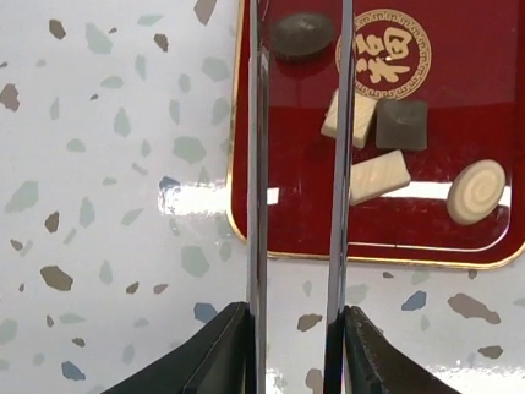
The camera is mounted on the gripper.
**Question:** Where should a text box go to avoid covering the cream block at pixel (382, 174), left or right?
A: left B: right
**Answer:** A

**Question:** Hit the red rectangular tray at pixel (461, 5) from its right side, as seen in the image: would it move toward the picture's middle?
A: yes B: no
**Answer:** A

